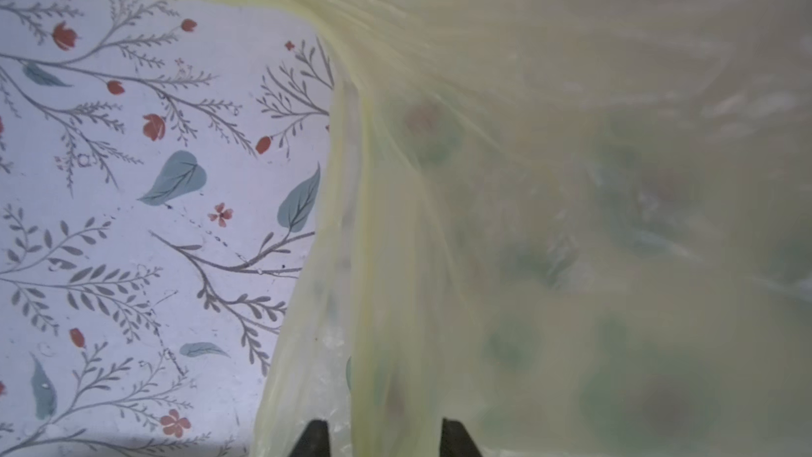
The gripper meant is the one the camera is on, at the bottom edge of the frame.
How does the arm need to move the fingertips, in the gripper frame, to reach the yellow-green plastic bag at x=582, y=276? Round it.
10 cm right; 0 cm up; 8 cm forward
